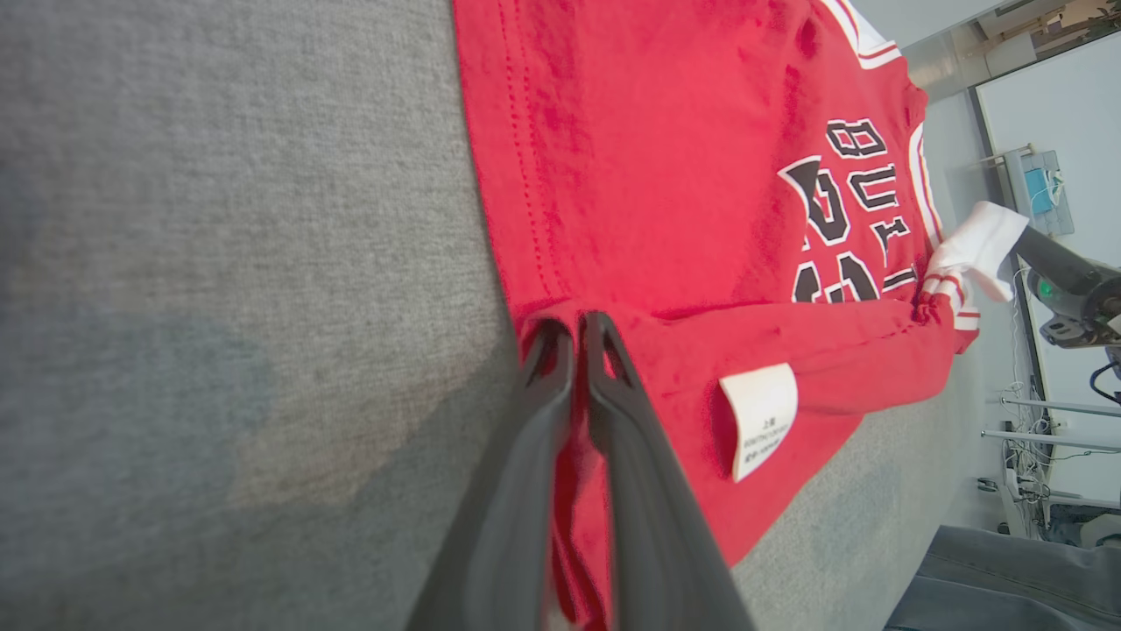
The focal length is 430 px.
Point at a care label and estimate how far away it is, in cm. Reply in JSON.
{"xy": [761, 416], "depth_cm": 12.6}
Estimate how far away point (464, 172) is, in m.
0.100
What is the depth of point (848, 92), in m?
0.247
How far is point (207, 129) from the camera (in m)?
0.071
